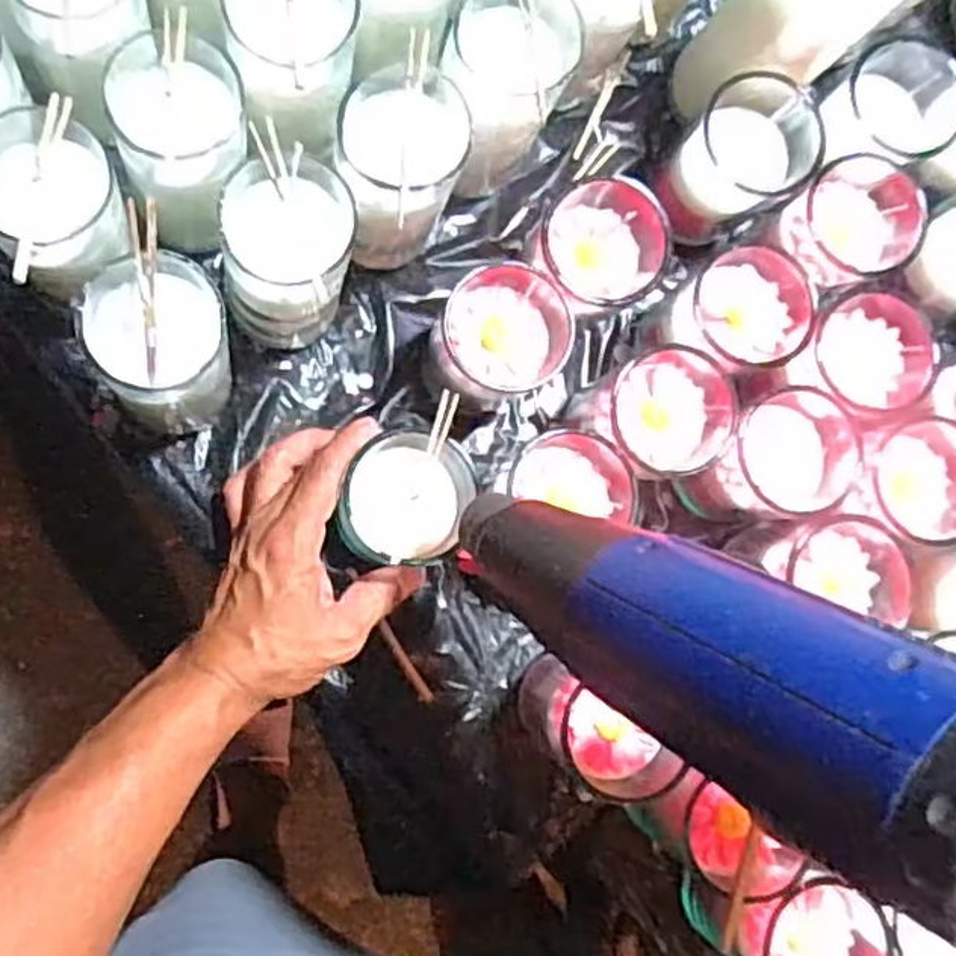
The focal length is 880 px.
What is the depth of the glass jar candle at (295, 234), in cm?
48.1
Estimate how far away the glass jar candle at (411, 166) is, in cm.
48.9
